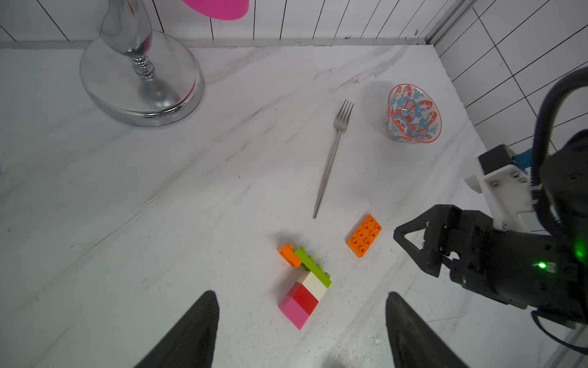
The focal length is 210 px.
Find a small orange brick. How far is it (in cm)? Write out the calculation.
Pixel: (360, 242)
Edge pixels: (353, 251), (376, 221)
Size in pixels = sqrt((376 - 353)^2 + (251 - 221)^2) = 38 px
Physical size: about 6.2 cm
Distance = focal length * physical size / size in pixels = 210 * 6.2 / 38 = 34.3 cm
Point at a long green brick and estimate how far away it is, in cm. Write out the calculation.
Pixel: (313, 267)
Edge pixels: (296, 249), (330, 285)
Size in pixels = sqrt((330 - 296)^2 + (285 - 249)^2) = 50 px
Physical size: about 6.2 cm
Distance = focal length * physical size / size in pixels = 210 * 6.2 / 50 = 26.0 cm
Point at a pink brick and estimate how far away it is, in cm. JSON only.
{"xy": [292, 311], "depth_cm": 25.5}
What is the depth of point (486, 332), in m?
0.360
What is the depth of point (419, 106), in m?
0.414
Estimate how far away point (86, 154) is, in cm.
26.4
